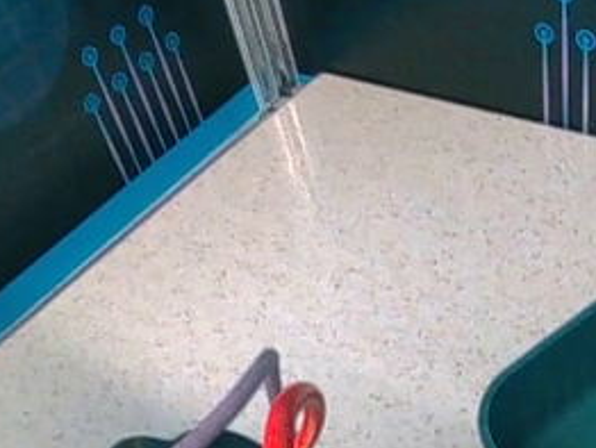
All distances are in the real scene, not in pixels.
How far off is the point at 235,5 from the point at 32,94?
24.5 cm

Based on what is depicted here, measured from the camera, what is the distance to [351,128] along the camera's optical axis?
865 mm

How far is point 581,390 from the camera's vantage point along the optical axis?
0.553 meters

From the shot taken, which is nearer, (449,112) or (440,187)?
(440,187)

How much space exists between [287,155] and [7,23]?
27.3 centimetres

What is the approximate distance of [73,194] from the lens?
0.855 m

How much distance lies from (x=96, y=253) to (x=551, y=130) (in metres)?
0.422

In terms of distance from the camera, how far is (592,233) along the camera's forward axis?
0.681 metres

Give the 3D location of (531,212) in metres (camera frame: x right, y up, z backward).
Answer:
(0.184, 0.008, -0.715)

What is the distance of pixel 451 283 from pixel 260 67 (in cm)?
40.2

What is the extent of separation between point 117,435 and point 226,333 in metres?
0.116

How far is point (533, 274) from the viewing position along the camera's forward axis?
0.663 m

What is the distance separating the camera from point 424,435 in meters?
0.574

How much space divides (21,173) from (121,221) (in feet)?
0.342

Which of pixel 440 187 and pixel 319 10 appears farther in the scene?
pixel 319 10

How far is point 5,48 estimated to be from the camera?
0.760 m

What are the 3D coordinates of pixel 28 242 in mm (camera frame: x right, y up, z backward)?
(-252, -18, -827)

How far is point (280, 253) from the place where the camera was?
2.450 feet

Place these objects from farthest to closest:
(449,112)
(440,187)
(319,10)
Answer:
(319,10) → (449,112) → (440,187)

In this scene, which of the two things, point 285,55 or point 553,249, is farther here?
point 285,55

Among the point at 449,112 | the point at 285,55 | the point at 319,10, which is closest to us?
the point at 449,112

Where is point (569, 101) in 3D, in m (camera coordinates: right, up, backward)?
(0.229, 0.102, -0.771)

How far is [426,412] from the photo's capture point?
1.926 feet
